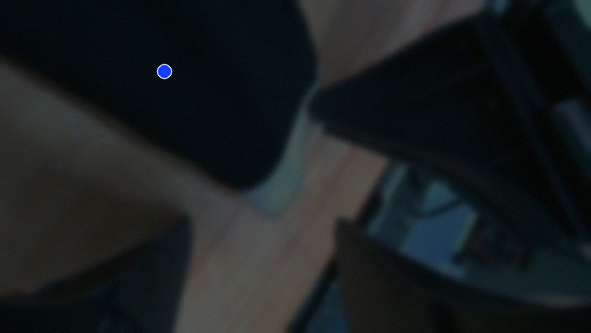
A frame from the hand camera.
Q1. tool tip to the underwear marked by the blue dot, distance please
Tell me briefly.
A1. roughly 0.074 metres

